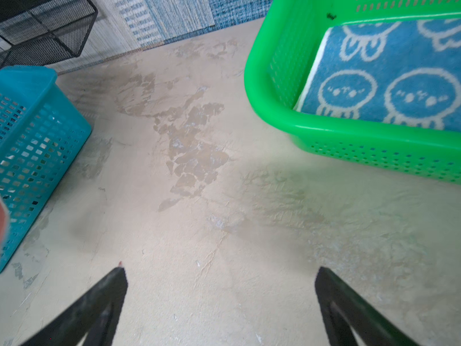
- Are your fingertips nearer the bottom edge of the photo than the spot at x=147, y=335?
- no
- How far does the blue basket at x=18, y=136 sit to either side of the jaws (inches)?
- left by 11.4 in
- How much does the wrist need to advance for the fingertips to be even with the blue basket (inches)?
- 8.4 in
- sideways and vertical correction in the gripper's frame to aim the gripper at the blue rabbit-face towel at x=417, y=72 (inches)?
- right by 6.9 in, up by 3.2 in
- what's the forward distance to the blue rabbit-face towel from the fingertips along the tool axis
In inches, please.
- 5.0 in
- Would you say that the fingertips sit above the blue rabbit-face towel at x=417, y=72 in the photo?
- no
